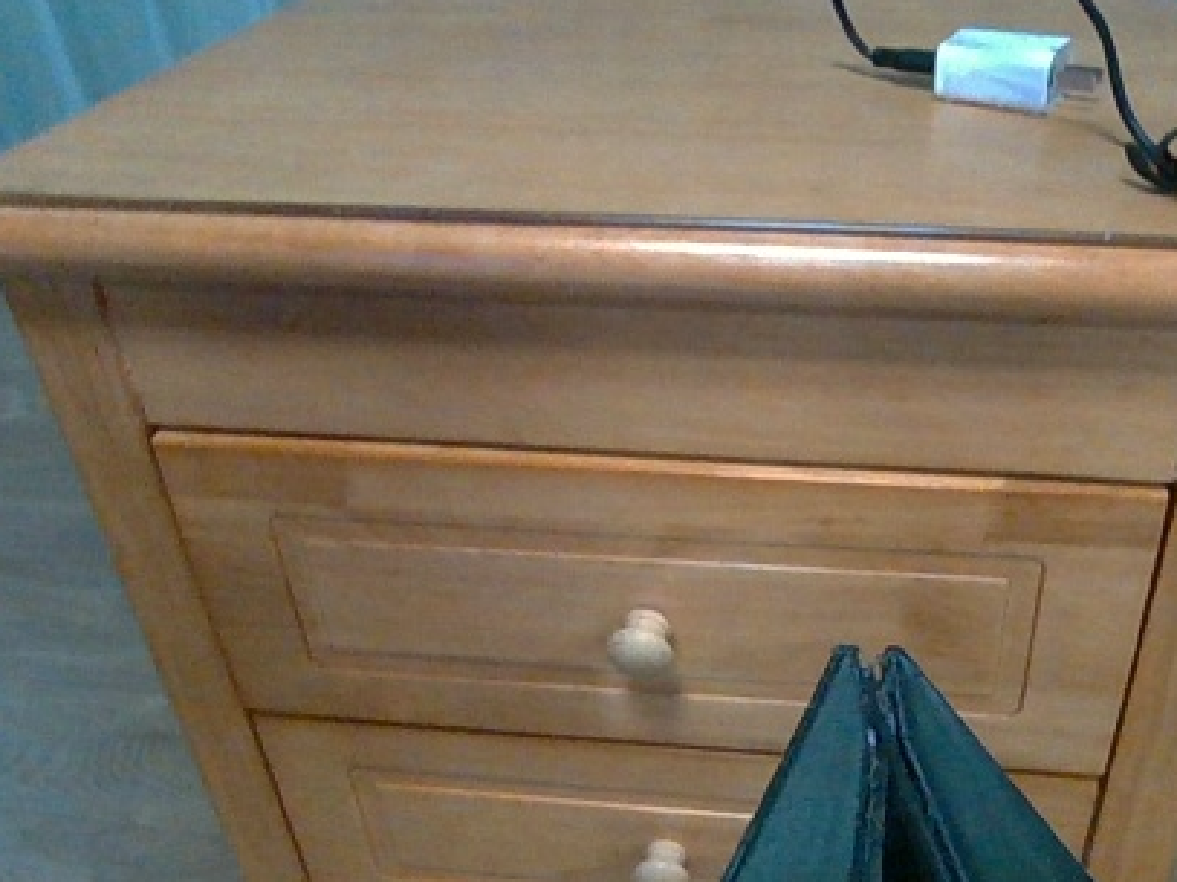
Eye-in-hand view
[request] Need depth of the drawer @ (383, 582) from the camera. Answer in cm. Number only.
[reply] 45.5
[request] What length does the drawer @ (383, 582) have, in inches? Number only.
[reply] 14.5
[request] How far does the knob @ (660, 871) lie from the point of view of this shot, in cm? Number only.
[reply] 51.8
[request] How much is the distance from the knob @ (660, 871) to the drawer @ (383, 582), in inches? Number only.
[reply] 7.3
